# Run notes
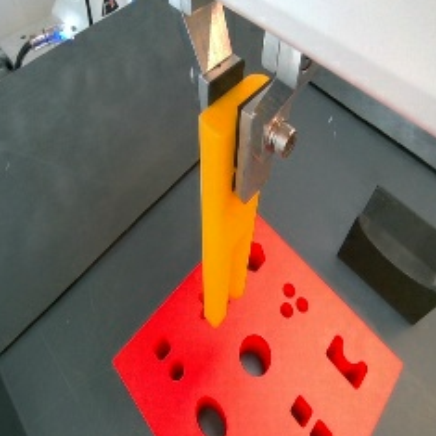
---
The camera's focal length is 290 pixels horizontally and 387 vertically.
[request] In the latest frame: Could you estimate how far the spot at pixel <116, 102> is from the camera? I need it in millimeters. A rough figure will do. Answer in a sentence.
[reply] It's roughly 421 millimeters from the lens.
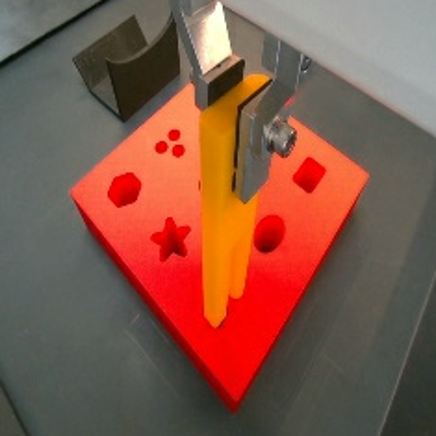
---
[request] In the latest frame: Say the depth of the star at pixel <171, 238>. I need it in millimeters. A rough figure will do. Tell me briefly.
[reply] About 301 millimeters.
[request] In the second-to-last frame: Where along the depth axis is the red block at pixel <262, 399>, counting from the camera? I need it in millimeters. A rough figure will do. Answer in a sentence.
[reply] It's roughly 301 millimeters from the lens.
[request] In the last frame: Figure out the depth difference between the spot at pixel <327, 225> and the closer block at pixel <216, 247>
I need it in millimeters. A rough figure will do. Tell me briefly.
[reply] Estimated 119 millimeters.
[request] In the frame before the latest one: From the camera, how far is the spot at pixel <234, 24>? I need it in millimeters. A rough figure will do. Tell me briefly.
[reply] 521 millimeters.
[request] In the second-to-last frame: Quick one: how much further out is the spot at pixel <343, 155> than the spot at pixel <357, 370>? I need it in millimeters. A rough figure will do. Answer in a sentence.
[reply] The spot at pixel <343, 155> sits 202 millimeters further back.
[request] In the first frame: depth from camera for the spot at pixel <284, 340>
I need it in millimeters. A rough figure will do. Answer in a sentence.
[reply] It's roughly 329 millimeters from the lens.
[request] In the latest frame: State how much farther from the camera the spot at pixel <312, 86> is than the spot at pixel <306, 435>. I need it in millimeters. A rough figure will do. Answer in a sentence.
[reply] It's 209 millimeters deeper.
